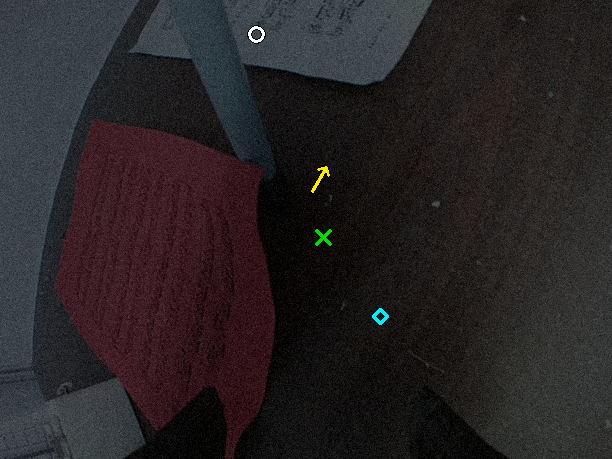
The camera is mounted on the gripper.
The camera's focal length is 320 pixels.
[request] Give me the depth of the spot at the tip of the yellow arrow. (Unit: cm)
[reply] 15.0 cm
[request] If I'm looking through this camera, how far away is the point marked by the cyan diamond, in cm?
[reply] 13.0 cm
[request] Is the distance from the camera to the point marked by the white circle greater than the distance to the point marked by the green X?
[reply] Yes
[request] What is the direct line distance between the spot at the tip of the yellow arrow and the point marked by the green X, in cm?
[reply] 3.3 cm
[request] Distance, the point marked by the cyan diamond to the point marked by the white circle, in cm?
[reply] 18.4 cm
